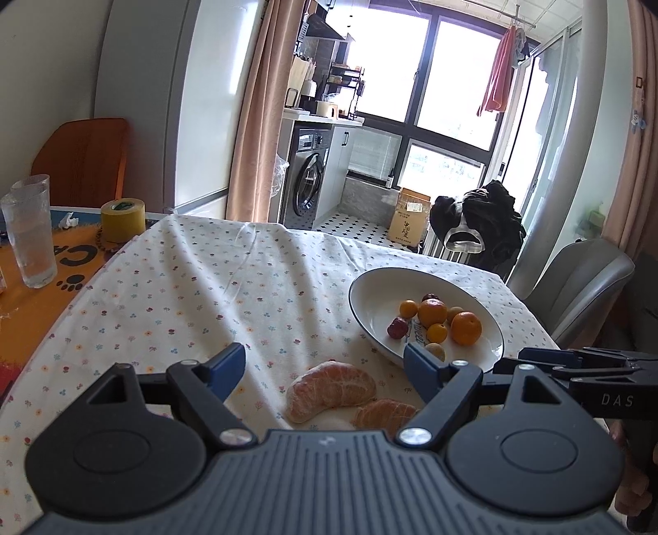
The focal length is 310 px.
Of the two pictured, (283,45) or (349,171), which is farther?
(349,171)

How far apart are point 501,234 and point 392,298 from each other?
3.259ft

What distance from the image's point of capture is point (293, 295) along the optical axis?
394 millimetres

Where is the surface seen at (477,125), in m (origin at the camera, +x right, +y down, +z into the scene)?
(1.380, -1.348, 2.283)

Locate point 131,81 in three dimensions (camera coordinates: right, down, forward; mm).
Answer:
(-678, -675, 748)

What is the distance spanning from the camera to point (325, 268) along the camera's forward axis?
0.473 m

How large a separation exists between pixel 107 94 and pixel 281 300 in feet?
3.734

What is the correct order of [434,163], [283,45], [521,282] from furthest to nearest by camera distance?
[434,163] → [521,282] → [283,45]

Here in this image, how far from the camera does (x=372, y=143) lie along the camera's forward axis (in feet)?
9.029

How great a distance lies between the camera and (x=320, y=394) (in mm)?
253

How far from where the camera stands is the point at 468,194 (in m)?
1.256

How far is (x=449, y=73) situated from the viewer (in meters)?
2.148

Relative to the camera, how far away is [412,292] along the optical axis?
425 millimetres

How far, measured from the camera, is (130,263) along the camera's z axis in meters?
0.356

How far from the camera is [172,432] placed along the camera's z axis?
0.055 m

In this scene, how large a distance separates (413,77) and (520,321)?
2729mm

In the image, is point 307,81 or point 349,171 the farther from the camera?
point 349,171

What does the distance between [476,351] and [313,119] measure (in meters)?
1.666

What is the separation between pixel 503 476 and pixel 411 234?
2619mm

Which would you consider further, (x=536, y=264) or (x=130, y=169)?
(x=536, y=264)

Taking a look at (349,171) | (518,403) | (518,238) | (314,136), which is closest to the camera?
(518,403)

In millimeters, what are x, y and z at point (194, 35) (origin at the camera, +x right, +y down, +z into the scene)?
(-393, -719, 648)

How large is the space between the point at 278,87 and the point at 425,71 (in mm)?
1903
